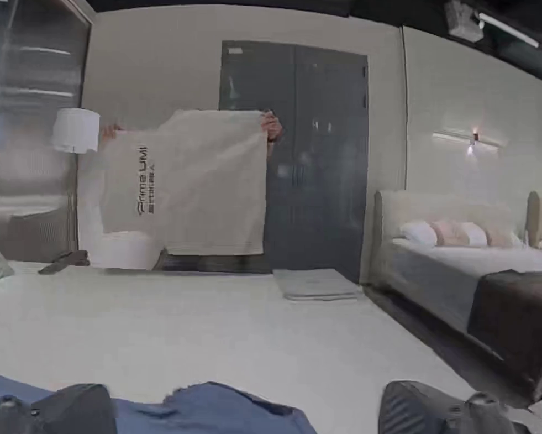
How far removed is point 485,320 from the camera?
1.38m

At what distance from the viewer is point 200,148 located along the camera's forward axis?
116.8 cm

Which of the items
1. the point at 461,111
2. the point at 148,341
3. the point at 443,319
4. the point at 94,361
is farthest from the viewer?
the point at 461,111

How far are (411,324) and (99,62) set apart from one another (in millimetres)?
3568

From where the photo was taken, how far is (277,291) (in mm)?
1081

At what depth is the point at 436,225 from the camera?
2543 mm

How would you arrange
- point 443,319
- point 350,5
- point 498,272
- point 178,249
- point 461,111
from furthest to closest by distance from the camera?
point 461,111 → point 350,5 → point 443,319 → point 498,272 → point 178,249

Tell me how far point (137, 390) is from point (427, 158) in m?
3.29

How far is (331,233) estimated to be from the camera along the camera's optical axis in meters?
2.99

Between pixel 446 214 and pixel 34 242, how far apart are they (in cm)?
364.8

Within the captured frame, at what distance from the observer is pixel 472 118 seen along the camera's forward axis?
9.995ft

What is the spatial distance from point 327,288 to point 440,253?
4.858 feet

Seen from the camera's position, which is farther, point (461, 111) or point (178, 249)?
point (461, 111)

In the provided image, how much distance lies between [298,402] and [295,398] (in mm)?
15

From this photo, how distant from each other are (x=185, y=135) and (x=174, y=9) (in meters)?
2.37

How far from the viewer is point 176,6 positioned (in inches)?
102.88

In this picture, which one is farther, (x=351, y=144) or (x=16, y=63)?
(x=351, y=144)

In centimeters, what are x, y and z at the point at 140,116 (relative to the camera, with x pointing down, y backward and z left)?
(-94.4, -265.7, 119.3)

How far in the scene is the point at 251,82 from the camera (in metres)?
2.78

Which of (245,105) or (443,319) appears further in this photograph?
(245,105)

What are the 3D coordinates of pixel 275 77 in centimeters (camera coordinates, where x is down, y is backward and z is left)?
(-131.6, -280.0, -5.8)

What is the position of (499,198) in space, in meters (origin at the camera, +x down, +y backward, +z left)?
(-0.272, -3.158, -2.752)

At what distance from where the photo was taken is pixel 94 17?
8.147 feet
